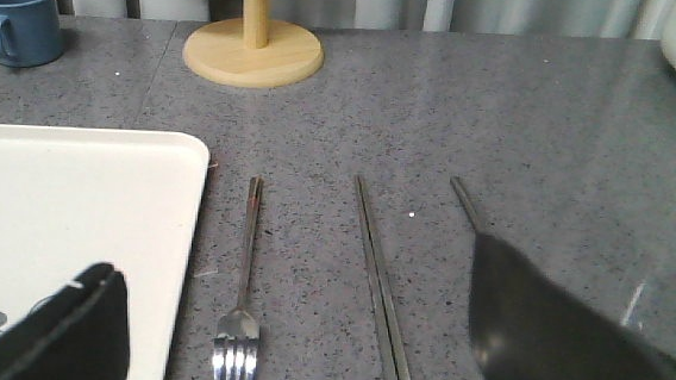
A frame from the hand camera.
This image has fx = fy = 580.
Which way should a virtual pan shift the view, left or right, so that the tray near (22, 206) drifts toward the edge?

right

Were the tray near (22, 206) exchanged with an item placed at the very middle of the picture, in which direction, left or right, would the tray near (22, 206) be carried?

right

